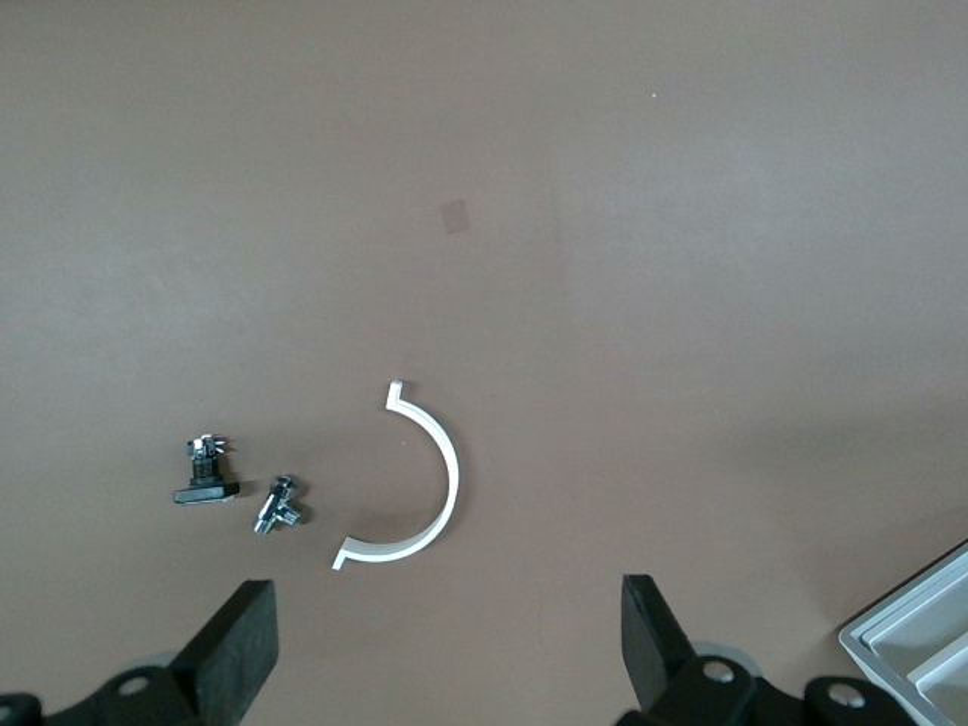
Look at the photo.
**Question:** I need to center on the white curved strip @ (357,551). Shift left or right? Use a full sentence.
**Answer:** Horizontally, the white curved strip @ (357,551) is offset from the gripper to the left.

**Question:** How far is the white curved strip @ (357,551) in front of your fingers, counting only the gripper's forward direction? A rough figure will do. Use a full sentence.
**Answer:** In the gripper's forward direction, the gap from the tips to the white curved strip @ (357,551) measures 40 centimetres.

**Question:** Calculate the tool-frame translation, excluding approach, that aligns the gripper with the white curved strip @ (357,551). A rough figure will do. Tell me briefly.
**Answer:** Shift 12 centimetres left and 15 centimetres down.

